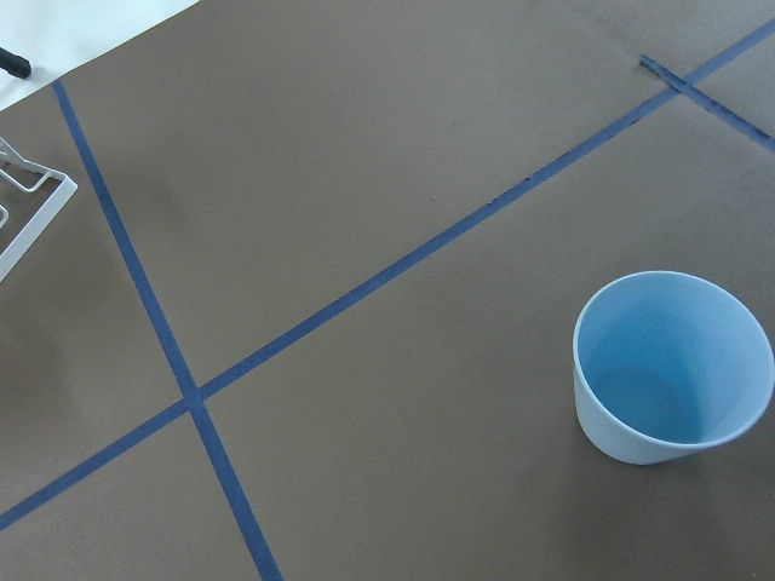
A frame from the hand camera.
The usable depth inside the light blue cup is 7 centimetres.
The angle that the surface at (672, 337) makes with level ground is 79 deg.
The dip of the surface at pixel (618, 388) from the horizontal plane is 6 deg.
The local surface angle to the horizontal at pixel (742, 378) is 80 deg.
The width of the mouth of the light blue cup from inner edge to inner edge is 7 centimetres.
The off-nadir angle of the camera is 31 deg.
